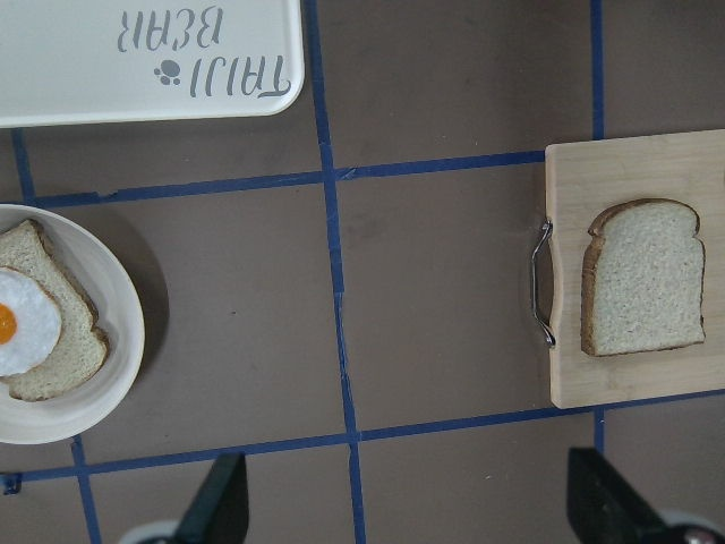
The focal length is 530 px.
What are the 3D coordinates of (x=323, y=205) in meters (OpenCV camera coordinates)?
(-0.035, -0.057, 0.450)

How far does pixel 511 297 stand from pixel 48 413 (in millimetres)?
416

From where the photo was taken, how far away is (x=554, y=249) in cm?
46.3

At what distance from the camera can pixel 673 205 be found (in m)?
0.447

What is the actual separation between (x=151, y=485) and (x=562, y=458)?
1.269 feet

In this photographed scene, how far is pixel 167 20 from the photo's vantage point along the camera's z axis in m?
0.413

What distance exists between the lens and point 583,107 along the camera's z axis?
454 mm

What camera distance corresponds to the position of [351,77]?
434mm

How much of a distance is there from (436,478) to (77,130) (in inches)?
17.27

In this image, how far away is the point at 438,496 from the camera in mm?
505

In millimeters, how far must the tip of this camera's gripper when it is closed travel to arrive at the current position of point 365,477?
361

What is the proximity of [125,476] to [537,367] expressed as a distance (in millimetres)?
390

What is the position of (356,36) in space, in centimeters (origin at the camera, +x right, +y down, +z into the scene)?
(-0.7, -19.2, 42.9)

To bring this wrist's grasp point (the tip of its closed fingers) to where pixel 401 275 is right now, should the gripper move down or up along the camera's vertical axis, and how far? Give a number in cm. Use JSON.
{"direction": "up", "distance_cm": 5.4}

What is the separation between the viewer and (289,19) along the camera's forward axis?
41.8 centimetres

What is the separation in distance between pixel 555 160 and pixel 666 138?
0.099m

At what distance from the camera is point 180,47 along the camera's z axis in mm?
417

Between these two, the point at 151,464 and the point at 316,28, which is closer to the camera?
the point at 316,28

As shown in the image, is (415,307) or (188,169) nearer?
(188,169)

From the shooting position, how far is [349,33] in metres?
0.428

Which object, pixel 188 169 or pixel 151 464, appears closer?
pixel 188 169

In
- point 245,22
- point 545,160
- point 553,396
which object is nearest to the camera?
point 245,22

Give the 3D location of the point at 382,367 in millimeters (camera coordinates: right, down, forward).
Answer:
(16, 87, 478)

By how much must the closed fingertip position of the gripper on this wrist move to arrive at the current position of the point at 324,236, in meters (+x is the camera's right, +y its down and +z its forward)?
(-0.047, -0.089, 0.294)

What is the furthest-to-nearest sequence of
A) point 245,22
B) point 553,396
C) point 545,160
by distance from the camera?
point 553,396 → point 545,160 → point 245,22

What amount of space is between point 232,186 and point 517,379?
30.9cm

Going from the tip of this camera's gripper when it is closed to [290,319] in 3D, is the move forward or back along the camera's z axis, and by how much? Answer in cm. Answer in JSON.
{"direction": "forward", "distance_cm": 30.4}
